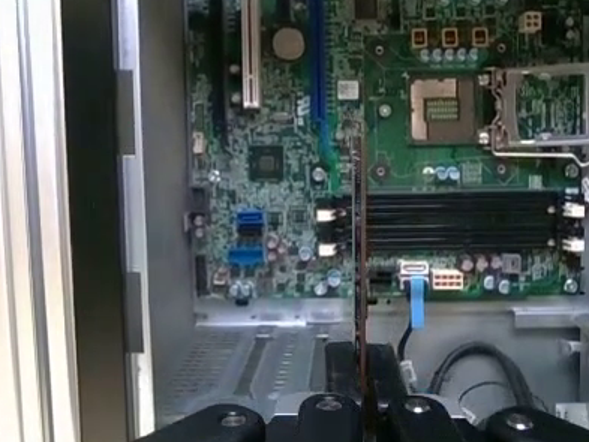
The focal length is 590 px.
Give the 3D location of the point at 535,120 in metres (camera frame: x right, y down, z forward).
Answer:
(0.148, -0.062, 0.354)

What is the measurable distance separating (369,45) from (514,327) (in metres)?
0.206

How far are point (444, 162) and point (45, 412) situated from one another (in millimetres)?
316

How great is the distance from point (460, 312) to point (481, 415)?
68mm

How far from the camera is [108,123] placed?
0.221 meters

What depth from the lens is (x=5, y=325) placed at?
0.414 m

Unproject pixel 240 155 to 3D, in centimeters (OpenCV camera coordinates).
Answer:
(-3.4, -4.2, 37.2)

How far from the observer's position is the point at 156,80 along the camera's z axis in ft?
1.042

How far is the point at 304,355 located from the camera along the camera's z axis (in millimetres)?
334

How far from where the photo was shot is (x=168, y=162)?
335 mm

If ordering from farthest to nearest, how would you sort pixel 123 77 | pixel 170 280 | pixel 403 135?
1. pixel 403 135
2. pixel 170 280
3. pixel 123 77

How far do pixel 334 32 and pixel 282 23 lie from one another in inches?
1.29

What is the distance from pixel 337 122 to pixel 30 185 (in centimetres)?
20.9

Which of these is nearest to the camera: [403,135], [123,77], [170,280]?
[123,77]

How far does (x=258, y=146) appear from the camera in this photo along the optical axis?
1.213 ft

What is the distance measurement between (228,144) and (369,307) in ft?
0.460

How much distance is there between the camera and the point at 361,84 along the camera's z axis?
14.22 inches

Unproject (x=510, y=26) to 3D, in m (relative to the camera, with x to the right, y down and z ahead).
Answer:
(0.132, -0.119, 0.349)

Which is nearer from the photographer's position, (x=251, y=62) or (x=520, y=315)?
(x=251, y=62)

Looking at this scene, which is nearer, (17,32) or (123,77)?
(123,77)

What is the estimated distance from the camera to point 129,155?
225 millimetres

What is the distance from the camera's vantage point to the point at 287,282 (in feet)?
1.250
